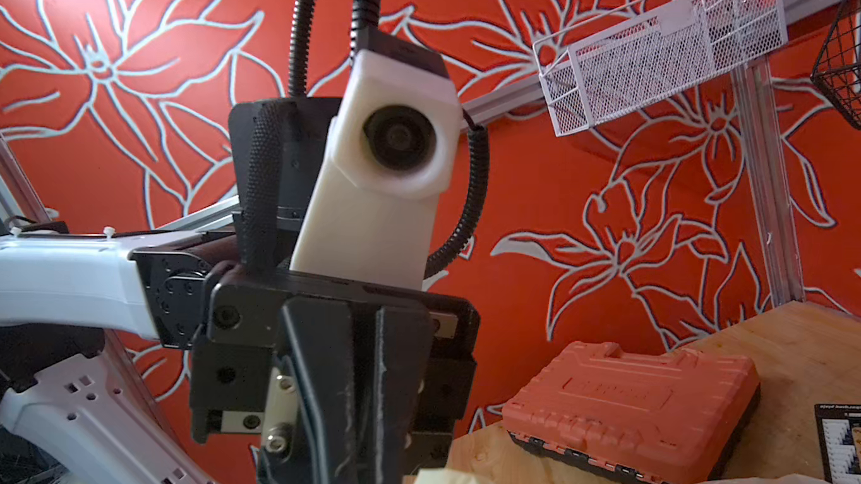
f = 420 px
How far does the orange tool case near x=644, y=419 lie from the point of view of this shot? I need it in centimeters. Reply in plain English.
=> Along the camera's viewing axis, the orange tool case near x=644, y=419 is 46.1 centimeters out.
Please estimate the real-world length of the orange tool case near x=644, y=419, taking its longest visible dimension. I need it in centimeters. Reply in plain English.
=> The span of the orange tool case near x=644, y=419 along its longest direction is 28.2 centimeters.
